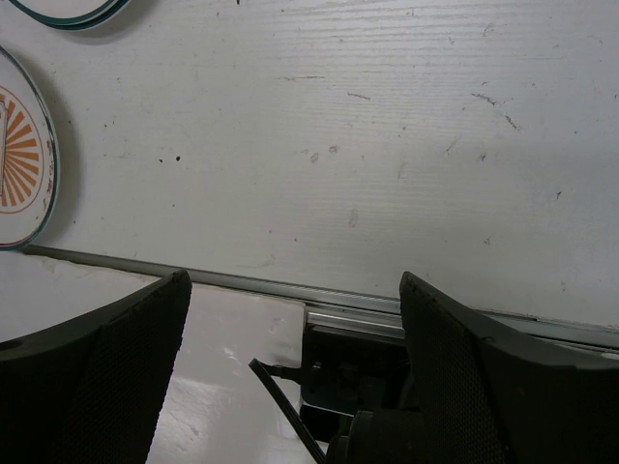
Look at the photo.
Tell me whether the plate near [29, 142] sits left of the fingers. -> yes
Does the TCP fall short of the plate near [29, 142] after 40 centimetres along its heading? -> no
